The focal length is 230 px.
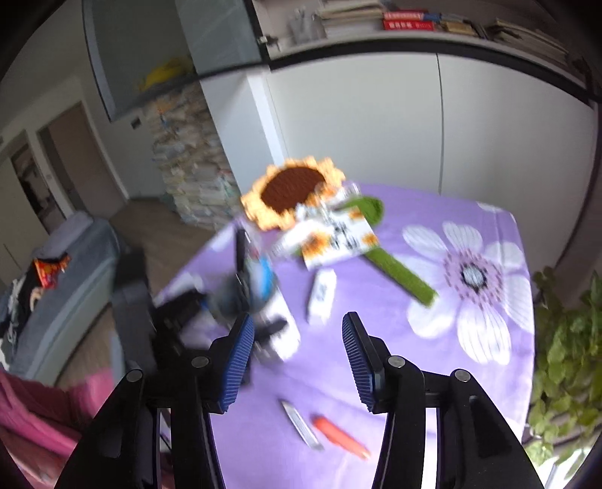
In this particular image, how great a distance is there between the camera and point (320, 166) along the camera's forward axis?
46.3cm

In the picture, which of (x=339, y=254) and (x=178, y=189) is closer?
(x=339, y=254)

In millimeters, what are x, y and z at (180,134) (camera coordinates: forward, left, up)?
(1006, 643, 661)

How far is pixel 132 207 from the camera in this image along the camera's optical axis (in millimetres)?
2589

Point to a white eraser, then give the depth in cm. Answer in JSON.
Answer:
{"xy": [322, 292], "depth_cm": 29.1}

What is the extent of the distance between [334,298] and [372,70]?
57.0 cm

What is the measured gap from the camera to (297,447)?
0.173 metres

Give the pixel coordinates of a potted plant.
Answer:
[564, 357]

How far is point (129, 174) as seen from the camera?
244.8 cm

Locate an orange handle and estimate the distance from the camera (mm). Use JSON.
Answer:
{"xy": [324, 425], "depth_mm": 179}

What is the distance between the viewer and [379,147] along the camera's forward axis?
0.595 metres

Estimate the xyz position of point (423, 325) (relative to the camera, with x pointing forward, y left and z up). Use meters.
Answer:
(0.238, -0.146, -0.081)

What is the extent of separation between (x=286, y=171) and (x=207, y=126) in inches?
28.99

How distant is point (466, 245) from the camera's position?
299 millimetres

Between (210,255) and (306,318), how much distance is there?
24.3 centimetres

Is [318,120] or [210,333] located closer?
[210,333]

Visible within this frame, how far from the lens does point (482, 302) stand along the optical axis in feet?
0.751

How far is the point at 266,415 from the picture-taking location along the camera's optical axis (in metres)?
0.205

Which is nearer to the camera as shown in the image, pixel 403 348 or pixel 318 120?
pixel 403 348

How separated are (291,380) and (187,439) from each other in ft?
0.690

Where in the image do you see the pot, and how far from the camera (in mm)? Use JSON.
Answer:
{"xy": [239, 301], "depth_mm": 201}

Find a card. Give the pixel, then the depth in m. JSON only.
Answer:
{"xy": [339, 241], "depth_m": 0.333}
